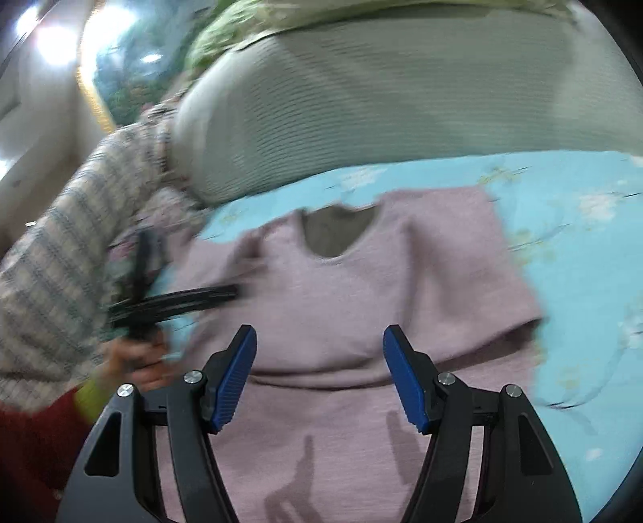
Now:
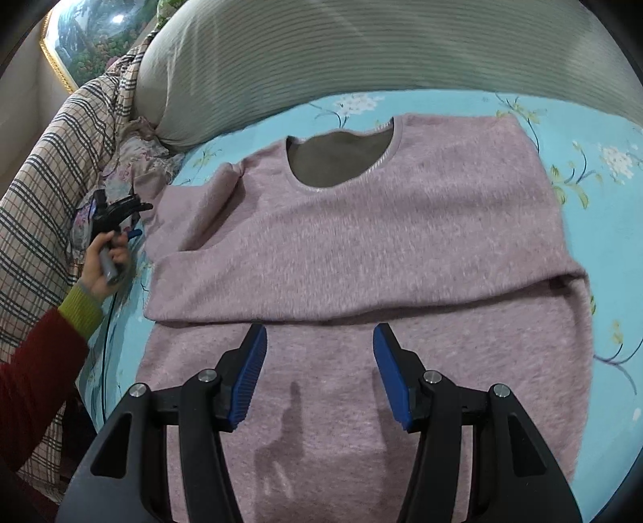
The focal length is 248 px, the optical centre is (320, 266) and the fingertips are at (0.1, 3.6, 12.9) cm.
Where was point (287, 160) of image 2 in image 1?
[300, 229]
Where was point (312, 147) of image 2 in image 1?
[319, 219]
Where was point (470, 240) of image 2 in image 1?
[449, 299]
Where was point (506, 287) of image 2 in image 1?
[481, 341]
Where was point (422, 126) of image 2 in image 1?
[407, 201]
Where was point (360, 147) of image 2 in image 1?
[356, 221]
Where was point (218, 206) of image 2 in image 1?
[242, 265]
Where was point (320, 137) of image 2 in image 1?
[327, 210]
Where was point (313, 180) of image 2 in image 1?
[320, 249]
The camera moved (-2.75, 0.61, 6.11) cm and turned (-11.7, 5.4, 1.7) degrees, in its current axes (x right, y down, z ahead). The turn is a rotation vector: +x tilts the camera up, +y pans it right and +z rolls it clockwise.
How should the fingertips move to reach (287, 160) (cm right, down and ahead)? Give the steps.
In image 1: (300, 229)
Lens distortion: too large to triangulate
Estimated depth ≈ 30.5 cm
Right of the camera ≈ -4.3 cm
Down from the camera ≈ -13.9 cm
Offset = (right, down, depth) - fingertips = (-4.3, -13.9, 30.5) - (0.1, 3.6, 12.9) = (-4.4, -17.5, 17.6) cm
Between the fingers? no
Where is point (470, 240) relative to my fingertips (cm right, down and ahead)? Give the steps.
In image 1: (449, 299)
Lens distortion: too large to triangulate
Estimated depth ≈ 16.5 cm
Right of the camera ≈ 11.6 cm
Down from the camera ≈ -2.0 cm
Offset = (right, down, depth) - fingertips = (11.6, -2.0, 16.5) - (0.1, 3.6, 12.9) = (11.5, -5.6, 3.6) cm
Between the fingers? no
